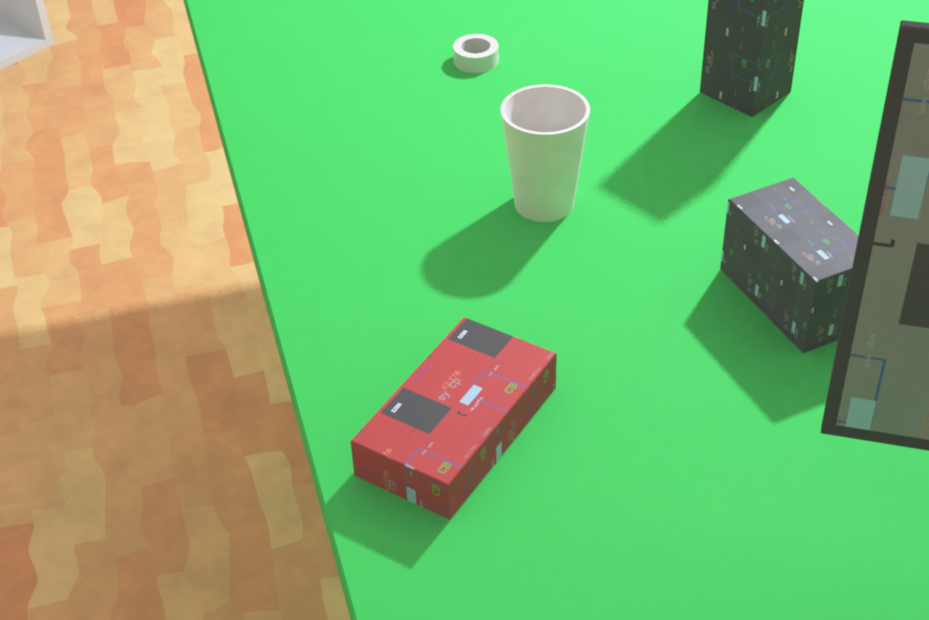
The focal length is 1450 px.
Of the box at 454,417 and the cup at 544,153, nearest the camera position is the box.
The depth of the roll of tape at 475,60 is 5 feet.
